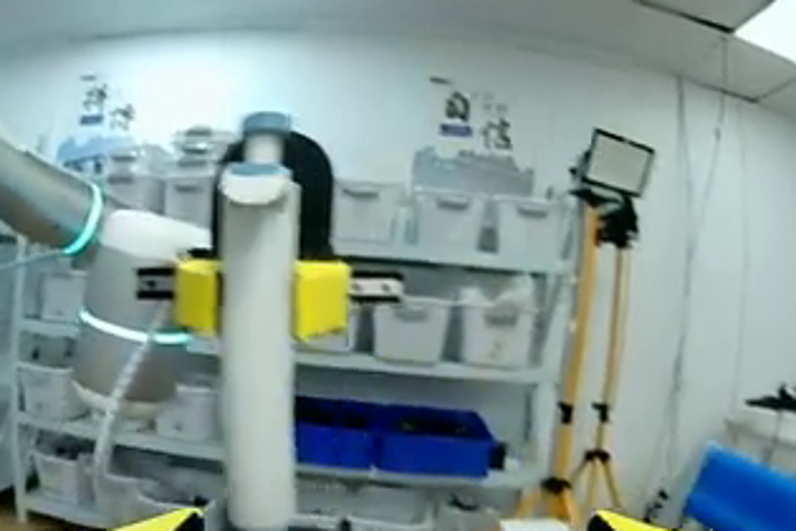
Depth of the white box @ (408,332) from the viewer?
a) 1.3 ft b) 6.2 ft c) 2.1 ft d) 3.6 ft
b)
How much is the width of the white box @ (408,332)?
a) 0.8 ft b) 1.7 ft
a)
